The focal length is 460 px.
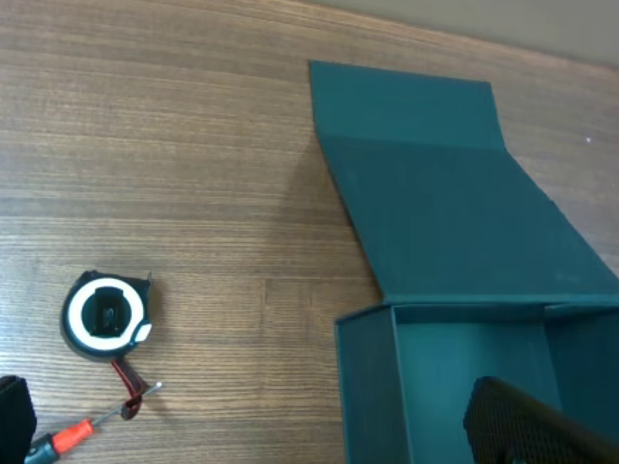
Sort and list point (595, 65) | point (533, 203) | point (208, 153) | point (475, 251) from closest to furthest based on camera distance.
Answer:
point (475, 251) < point (208, 153) < point (533, 203) < point (595, 65)

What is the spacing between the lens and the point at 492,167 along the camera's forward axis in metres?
0.447

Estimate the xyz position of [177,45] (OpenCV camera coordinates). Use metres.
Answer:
(-0.116, -0.164, 0.393)

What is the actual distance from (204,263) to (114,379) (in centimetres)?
10.3

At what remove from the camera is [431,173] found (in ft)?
1.346

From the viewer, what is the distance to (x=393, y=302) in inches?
11.50

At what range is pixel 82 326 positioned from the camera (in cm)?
26.2

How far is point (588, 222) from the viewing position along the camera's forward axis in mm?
488

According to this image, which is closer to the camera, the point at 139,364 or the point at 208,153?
the point at 139,364

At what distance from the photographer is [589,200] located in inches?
19.62

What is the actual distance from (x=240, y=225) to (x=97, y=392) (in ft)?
0.518

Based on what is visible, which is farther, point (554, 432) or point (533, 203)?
point (533, 203)

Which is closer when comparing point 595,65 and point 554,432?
point 554,432

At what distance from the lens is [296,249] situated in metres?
0.370

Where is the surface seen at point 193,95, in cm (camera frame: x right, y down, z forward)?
(-9.9, -11.6, 38.3)

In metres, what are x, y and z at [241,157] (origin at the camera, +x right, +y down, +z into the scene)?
(-0.057, -0.062, 0.380)

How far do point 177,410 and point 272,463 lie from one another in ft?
0.246

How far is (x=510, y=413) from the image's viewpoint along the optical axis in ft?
0.278

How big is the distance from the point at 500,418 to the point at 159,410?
0.265 meters

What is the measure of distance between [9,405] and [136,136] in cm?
30.6

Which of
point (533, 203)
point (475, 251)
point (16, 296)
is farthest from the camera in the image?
point (533, 203)

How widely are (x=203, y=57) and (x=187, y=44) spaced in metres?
0.018

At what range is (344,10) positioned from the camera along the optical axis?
0.471 meters
